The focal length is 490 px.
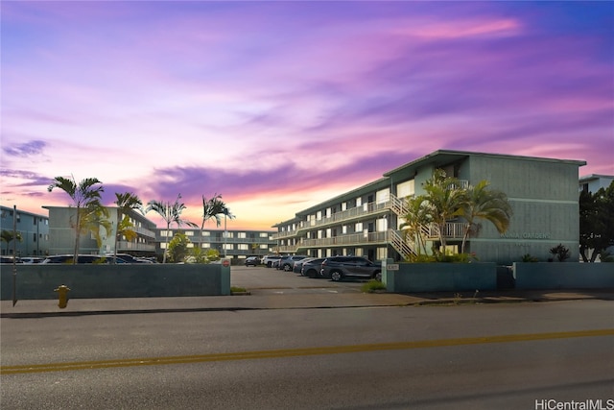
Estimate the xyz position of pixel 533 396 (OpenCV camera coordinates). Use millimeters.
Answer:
(2828, 2380, 6090)

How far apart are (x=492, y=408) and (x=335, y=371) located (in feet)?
7.90

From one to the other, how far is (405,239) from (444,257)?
10.2 metres

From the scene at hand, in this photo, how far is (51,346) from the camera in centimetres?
936

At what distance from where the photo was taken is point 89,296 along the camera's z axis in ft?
62.3

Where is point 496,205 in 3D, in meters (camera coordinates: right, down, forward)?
(10.05, 0.00, 25.92)

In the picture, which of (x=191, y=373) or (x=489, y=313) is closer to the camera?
(x=191, y=373)

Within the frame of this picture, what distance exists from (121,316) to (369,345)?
8.57m

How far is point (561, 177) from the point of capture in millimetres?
33375

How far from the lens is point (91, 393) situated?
619 centimetres

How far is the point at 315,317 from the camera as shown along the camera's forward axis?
553 inches

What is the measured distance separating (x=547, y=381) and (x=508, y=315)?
8.10m

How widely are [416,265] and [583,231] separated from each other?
20.8 m

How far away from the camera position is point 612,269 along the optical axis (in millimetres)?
25109

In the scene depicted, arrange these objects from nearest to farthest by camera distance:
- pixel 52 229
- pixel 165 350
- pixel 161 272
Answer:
1. pixel 165 350
2. pixel 161 272
3. pixel 52 229

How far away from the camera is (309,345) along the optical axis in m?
9.36

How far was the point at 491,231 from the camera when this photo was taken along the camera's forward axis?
3184 centimetres

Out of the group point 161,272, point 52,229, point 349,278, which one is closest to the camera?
point 161,272

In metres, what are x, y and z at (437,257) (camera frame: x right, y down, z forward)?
(6.14, 2.47, 22.89)

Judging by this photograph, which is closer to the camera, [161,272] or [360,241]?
[161,272]

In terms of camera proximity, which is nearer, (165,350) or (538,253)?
(165,350)

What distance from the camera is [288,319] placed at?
13625 millimetres

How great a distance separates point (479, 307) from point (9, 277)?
57.0 feet
